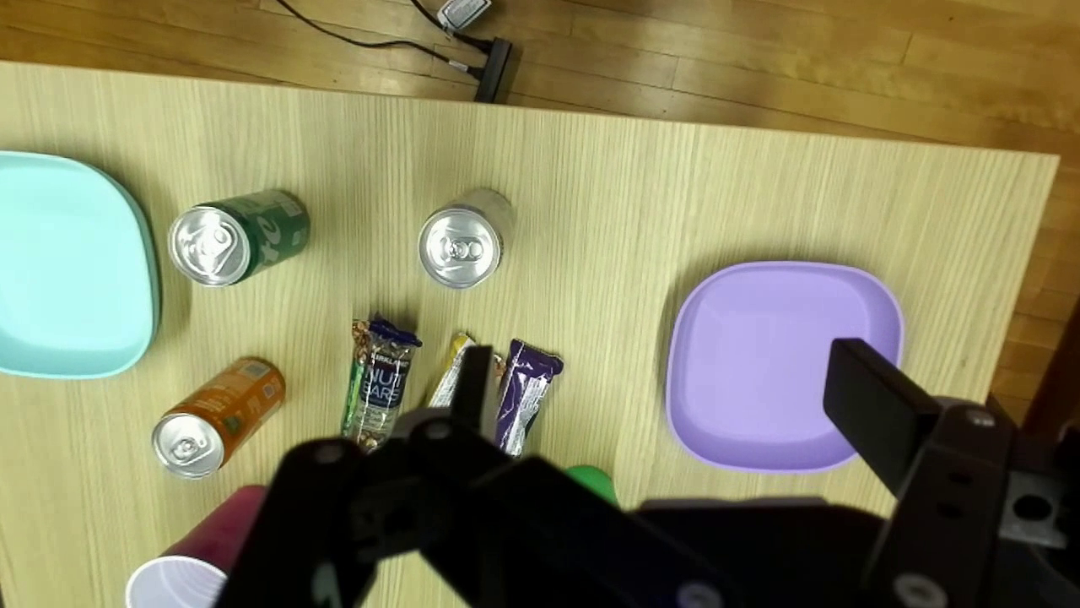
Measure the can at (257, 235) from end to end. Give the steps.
Actual size ~ 10.5 cm
Endpoints: (170, 254), (309, 224)
Size in pixels = sqrt((309 - 170)**2 + (254 - 224)**2) = 142 px
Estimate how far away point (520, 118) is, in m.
0.48
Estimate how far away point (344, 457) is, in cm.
10.7
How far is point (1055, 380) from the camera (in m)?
1.38
